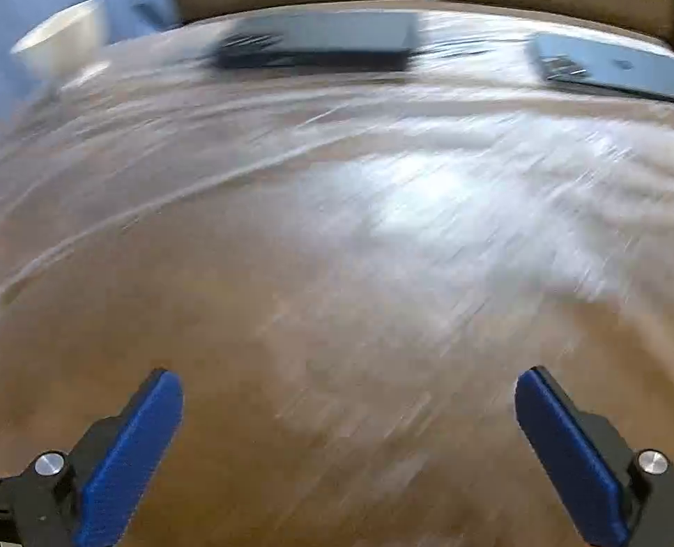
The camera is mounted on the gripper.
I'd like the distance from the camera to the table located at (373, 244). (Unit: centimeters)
16.4
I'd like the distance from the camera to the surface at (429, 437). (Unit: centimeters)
12.2
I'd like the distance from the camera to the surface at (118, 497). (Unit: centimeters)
7.0
